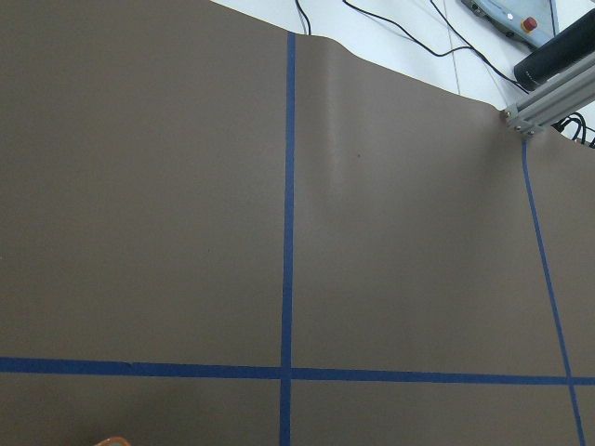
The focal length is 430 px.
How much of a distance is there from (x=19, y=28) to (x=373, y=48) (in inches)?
21.92

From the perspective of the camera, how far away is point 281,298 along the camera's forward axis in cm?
40.9

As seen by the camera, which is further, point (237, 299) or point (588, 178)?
point (588, 178)

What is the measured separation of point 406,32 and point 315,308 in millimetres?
629

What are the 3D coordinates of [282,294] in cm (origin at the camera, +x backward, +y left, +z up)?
(-41.1, 1.5, -6.6)

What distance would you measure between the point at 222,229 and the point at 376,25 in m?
0.57

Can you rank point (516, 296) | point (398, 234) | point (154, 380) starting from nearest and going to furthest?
1. point (154, 380)
2. point (398, 234)
3. point (516, 296)

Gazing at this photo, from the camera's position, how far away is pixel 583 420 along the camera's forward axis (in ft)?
1.76

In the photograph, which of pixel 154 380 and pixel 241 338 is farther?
pixel 241 338

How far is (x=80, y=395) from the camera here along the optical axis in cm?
31.4

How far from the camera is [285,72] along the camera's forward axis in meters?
0.51

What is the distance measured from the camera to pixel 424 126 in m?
0.58

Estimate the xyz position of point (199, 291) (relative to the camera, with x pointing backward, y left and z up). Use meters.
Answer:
(-0.377, 0.086, -0.058)

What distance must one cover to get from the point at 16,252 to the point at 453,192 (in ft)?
1.60

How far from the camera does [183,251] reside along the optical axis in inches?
15.07

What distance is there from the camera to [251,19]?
508 millimetres

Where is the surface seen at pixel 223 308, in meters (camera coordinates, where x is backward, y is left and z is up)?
(-0.382, 0.065, -0.074)

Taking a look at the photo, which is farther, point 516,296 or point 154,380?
point 516,296

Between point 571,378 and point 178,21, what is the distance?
2.106 ft

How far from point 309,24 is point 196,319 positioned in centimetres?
54.3

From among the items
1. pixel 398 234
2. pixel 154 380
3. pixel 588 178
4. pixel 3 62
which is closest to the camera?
pixel 154 380

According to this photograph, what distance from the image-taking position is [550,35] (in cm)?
102.8

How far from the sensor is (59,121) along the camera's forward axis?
0.37 metres
